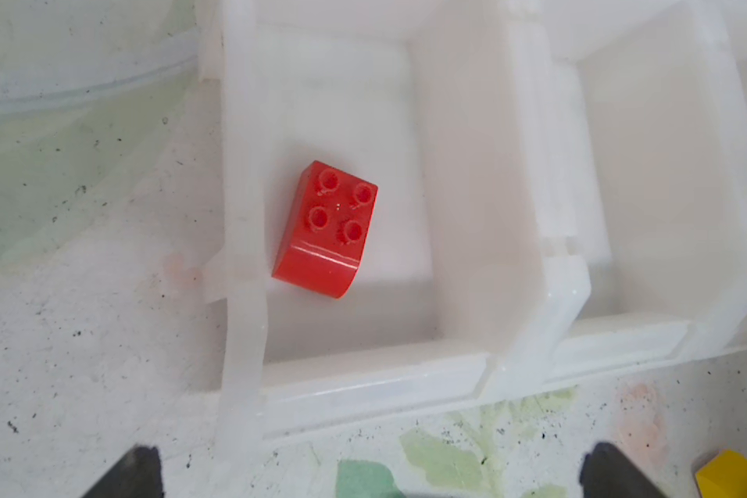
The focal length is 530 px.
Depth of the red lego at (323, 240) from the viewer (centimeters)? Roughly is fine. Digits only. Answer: 22
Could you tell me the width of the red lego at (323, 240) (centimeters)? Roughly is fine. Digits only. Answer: 3
